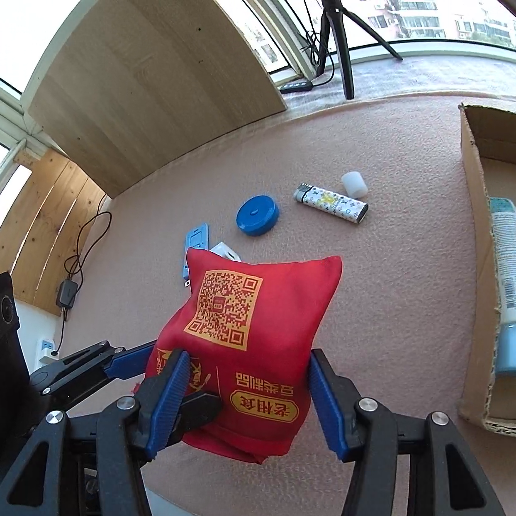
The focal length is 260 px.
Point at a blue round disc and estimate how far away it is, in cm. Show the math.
Location: (257, 216)
Edges: (238, 226), (276, 205)
Apparent span = √((276 - 238)² + (226 - 205)²) = 43 px
Actual span ≈ 4.8 cm
Depth = focal length × actual span / apparent span = 260 × 4.8 / 43 = 29.0 cm
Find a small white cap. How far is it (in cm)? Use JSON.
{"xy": [354, 184], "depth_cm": 22.3}
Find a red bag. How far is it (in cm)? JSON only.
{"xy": [248, 322], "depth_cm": 10.9}
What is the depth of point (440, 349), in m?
0.144
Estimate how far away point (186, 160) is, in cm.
46.7
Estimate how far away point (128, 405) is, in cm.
7.4
